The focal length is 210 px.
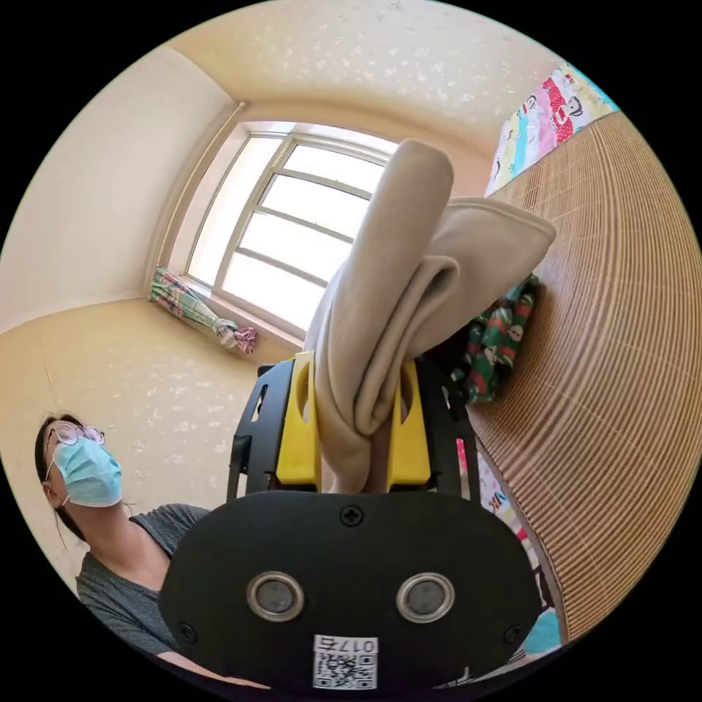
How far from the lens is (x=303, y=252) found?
154.8 cm

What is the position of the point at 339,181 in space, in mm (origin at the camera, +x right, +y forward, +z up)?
(-106, 1375, 1492)

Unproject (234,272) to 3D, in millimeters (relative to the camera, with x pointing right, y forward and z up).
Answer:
(-1113, 1669, 805)

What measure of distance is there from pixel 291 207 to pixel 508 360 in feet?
6.413

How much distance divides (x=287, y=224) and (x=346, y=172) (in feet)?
2.297

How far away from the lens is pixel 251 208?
1.513 m

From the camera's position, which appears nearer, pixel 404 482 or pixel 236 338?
pixel 404 482

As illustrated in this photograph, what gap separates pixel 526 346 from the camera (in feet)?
1.005

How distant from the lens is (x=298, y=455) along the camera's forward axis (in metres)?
0.066

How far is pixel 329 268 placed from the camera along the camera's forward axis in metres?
1.543

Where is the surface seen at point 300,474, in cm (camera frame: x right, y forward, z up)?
(-1.7, 6.0, -3.8)

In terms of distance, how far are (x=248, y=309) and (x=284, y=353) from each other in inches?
22.18

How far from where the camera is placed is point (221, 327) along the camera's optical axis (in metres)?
1.447

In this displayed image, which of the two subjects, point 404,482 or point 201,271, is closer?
point 404,482

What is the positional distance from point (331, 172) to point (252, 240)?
0.940 metres

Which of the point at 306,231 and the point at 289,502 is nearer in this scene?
the point at 289,502

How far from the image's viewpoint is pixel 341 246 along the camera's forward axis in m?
1.495

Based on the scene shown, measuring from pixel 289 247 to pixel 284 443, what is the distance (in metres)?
1.840

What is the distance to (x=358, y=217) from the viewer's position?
1.429 meters

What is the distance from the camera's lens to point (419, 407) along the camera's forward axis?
8.2cm

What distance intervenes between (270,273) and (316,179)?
3.100 feet
